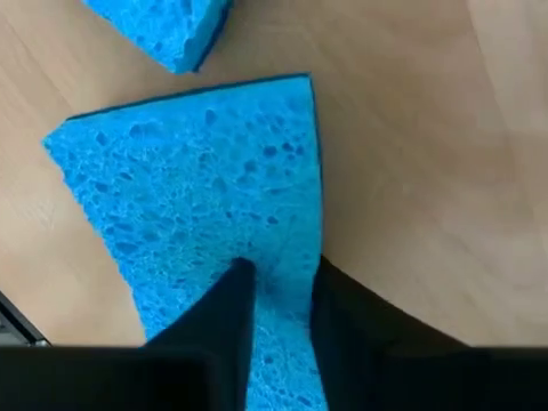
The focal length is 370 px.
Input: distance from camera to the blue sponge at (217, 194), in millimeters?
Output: 92 mm
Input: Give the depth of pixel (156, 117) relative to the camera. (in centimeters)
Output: 8.5 cm
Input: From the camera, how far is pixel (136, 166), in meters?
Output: 0.090 m
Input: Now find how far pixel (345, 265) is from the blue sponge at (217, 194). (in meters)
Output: 0.046 m
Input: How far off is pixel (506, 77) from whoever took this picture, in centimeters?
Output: 8.5 cm
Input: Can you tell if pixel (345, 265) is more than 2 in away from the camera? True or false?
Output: true
